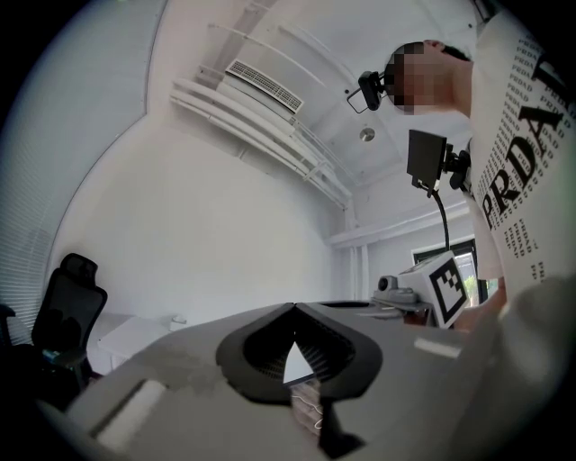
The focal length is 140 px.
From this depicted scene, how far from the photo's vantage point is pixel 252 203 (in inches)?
60.96

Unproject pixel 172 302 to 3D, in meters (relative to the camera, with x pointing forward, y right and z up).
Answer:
(0.846, -0.973, -0.590)

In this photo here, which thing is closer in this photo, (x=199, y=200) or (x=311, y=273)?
(x=199, y=200)

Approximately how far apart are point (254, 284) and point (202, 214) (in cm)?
87.0

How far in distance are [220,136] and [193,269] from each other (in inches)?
66.07

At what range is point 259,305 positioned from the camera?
128.8 centimetres

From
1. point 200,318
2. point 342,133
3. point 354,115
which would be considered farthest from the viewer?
point 342,133

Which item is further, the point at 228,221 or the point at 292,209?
the point at 292,209

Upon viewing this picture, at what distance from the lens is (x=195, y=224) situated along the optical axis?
1.13 meters

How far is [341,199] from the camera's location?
2.16 metres

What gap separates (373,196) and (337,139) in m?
1.07

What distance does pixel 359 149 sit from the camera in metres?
1.83

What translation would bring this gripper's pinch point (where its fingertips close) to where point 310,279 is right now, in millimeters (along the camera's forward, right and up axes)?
(1655, 270, -587)

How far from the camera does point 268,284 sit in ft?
4.63

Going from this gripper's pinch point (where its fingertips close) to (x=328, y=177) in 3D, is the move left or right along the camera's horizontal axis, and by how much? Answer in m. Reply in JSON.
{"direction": "right", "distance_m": 0.544}

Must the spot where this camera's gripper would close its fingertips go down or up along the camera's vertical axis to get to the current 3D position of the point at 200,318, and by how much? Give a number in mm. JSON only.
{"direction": "down", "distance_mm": 698}

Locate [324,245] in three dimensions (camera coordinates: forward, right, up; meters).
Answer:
(2.111, 0.555, -0.210)

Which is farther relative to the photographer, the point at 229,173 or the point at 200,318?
the point at 229,173

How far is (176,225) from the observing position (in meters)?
1.02

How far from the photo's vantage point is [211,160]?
1.35m

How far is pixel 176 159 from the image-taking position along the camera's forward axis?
3.647 ft

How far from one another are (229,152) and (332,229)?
6.583 feet

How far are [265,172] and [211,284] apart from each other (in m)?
1.52

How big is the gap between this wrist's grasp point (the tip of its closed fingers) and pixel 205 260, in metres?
1.28

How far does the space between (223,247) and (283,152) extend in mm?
1321

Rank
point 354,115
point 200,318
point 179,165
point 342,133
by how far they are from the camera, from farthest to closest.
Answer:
point 342,133
point 354,115
point 179,165
point 200,318

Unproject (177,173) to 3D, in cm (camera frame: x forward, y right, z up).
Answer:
(110.3, -115.0, 60.8)
